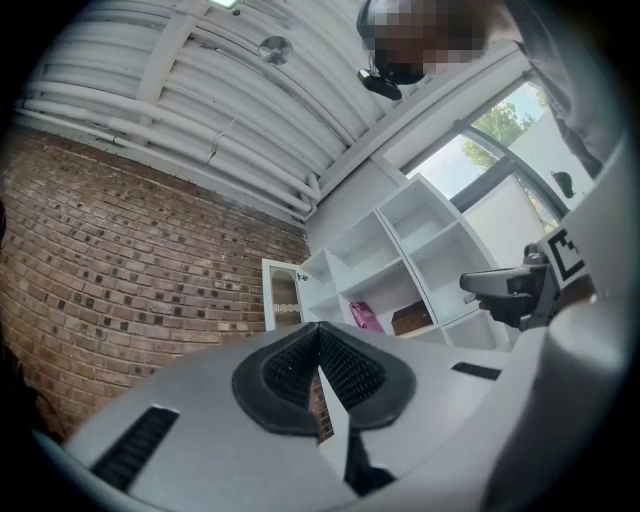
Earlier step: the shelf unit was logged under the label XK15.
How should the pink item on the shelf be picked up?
Grip it gently and lift it straight out.

the depth at the spot at [282, 297] in cm? Digits only.
89.0

What's the depth to point [233, 187] in cm? Digits only.
106.5

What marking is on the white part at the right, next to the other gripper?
It has a black and white square marker pattern, like a printed tag.

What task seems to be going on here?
Someone seems to be using hand-held grippers near a white shelf unit, perhaps to move items on it.

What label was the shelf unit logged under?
The shelf unit was logged under the label XK15.

